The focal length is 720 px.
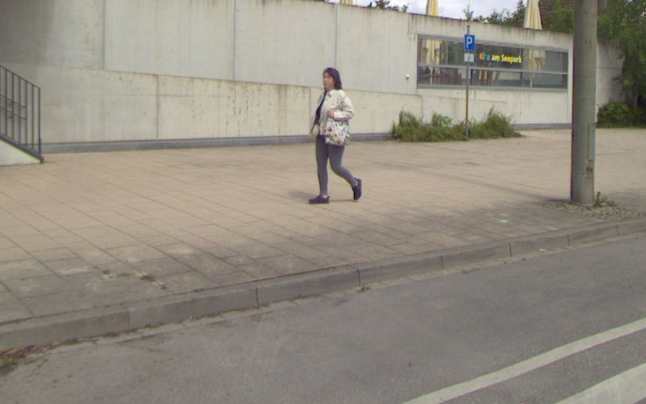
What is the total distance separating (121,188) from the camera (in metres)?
8.81

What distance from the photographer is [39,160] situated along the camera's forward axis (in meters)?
10.7

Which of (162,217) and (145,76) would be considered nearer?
(162,217)

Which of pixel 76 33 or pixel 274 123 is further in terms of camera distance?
pixel 274 123

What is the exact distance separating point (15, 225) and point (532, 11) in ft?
87.2

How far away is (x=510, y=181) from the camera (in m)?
11.1

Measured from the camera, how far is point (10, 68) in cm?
1178

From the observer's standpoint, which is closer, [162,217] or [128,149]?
[162,217]

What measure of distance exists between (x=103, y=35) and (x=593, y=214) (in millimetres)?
10165

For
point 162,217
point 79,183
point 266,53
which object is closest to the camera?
point 162,217

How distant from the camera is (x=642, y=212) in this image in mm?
9107

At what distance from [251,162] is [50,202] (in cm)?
425

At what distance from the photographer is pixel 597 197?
380 inches

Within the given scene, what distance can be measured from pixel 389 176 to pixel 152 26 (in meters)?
7.07

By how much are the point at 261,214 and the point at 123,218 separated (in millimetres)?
1436

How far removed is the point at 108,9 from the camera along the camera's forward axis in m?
14.4

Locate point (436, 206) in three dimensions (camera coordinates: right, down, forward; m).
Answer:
(1.36, 0.03, 8.71)

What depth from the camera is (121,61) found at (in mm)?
14698

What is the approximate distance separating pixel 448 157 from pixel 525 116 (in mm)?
11323

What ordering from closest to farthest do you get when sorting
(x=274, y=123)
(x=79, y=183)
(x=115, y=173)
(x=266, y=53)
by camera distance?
(x=79, y=183), (x=115, y=173), (x=274, y=123), (x=266, y=53)

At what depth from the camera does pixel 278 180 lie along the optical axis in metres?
9.92

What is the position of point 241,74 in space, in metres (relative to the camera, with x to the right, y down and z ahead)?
(-1.92, -2.88, 16.67)

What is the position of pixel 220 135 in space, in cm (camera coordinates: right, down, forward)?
(-210, -132, 1467)
